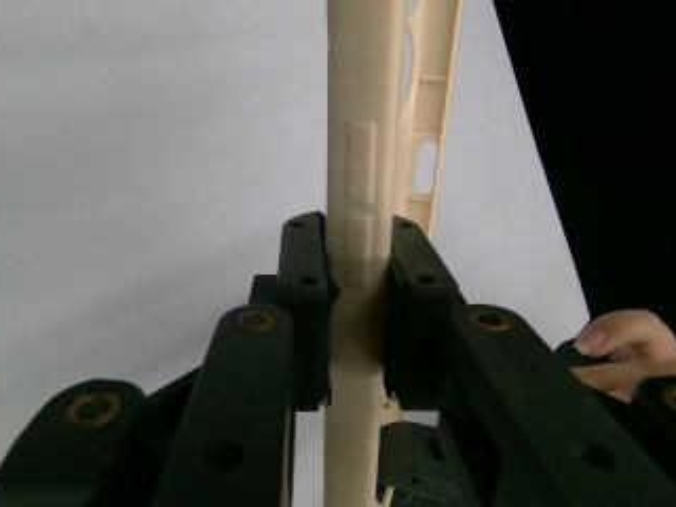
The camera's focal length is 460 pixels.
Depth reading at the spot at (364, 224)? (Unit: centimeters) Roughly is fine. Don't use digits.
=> nine centimetres
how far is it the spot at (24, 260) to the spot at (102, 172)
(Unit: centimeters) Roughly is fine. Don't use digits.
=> five centimetres
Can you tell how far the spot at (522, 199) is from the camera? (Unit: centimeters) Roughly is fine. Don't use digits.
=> forty-seven centimetres
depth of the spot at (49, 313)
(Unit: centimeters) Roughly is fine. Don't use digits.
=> nineteen centimetres
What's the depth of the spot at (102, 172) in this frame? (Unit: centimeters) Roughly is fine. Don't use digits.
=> twenty-one centimetres
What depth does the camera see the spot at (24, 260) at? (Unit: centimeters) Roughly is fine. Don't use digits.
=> eighteen centimetres
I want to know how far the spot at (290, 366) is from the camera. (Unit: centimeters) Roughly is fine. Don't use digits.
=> seven centimetres
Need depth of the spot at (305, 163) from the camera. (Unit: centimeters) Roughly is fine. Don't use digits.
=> twenty-nine centimetres
